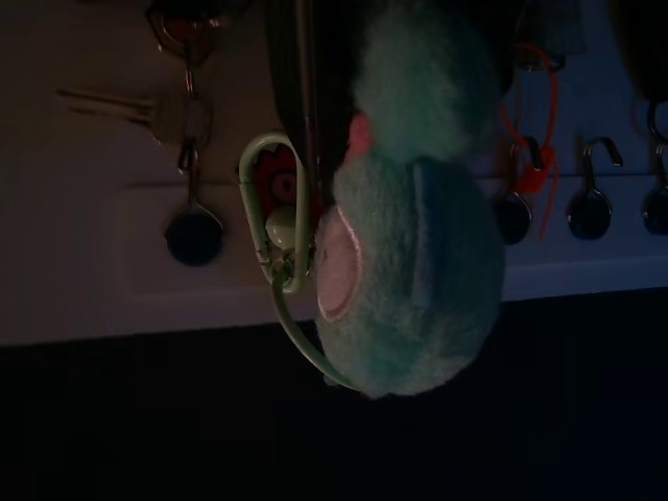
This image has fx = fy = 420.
**The spot at pixel column 349, row 142 closer than the spot at pixel column 196, row 143? Reply YES or NO.**
YES

**Tell me how far into the scene the spot at pixel column 239, row 462 sits, measured from the camera. Give it in cm. Leave out the unit.**
15.9

**Can you tell how far the spot at pixel column 213, row 72 is from the camera, in cm? Leave out the unit.**
13.0

**Not the pixel distance, the real one: how far is the spot at pixel column 349, row 142 from the spot at pixel column 164, row 399, in cm? Leave out the unit.**
12.6

**Quick sanity check: the spot at pixel column 64, row 151 more than 18 cm out from the camera? Reply YES or NO.**
NO

**What's the distance from my viewpoint to the spot at pixel column 96, row 319, in cm? Leave out the unit.**
13.9

**Can you measure the spot at pixel column 196, row 143 to the spot at pixel column 64, row 151, in cm? Leave out the unit.**
3.9

